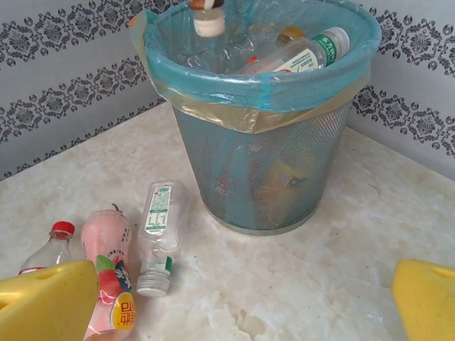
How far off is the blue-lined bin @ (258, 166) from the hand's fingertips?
Roughly 0.253 metres
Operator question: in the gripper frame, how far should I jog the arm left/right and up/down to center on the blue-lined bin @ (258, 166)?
Right by 0.018 metres and down by 0.082 metres
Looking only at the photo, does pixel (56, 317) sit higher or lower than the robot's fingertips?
Lower
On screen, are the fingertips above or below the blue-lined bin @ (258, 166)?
Below
